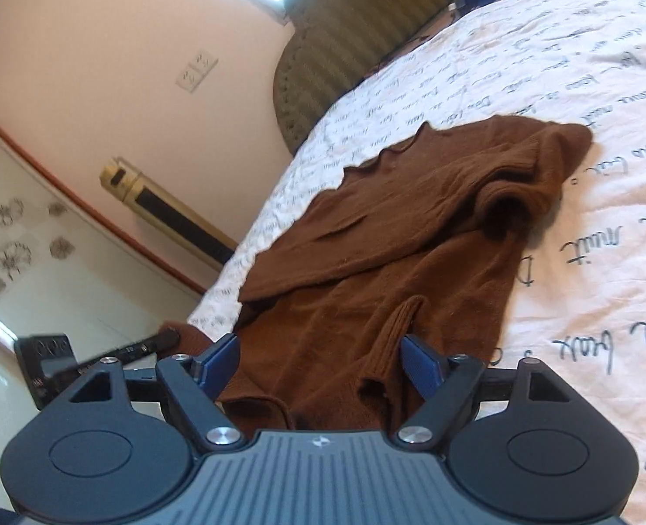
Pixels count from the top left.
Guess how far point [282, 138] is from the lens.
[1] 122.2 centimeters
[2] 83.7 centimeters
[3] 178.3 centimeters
[1] 122.2 centimeters
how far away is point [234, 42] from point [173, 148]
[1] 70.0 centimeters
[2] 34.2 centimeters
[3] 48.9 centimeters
[3] 48.9 centimeters
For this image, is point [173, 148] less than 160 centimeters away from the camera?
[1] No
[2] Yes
[2] Yes
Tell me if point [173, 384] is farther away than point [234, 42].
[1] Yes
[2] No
[2] No
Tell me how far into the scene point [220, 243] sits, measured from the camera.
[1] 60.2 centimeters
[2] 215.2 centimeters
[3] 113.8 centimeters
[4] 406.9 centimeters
[3] 113.8 centimeters
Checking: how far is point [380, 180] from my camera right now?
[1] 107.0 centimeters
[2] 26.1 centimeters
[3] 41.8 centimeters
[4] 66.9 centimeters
[3] 41.8 centimeters
